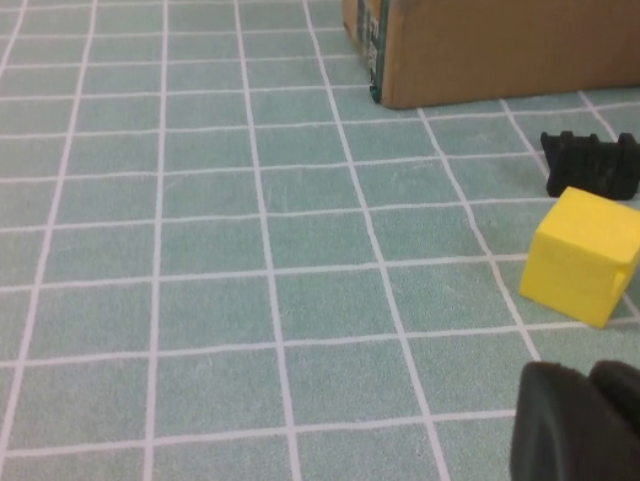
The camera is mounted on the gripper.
Of the spot at pixel (466, 302) and the spot at pixel (59, 449), which sits deeper in the scene? Answer: The spot at pixel (466, 302).
The spot at pixel (150, 156) and the spot at pixel (485, 441): which one is nearer to the camera? Answer: The spot at pixel (485, 441).
Give me the direct distance from the spot at pixel (116, 140) to the spot at pixel (466, 302). Round it. Answer: 8 inches.
Work out how far the spot at pixel (80, 79) is from the camera's viewpoint. Round it. Answer: 18 inches.
Need depth of the spot at pixel (236, 202) from the camera. Round it. Answer: 15 inches.
How far away from the viewer does the spot at pixel (116, 140) sit? Round it. Answer: 16 inches.
How far is the spot at pixel (485, 441) located from the spot at pixel (59, 449)? Round it. Answer: 6 inches.
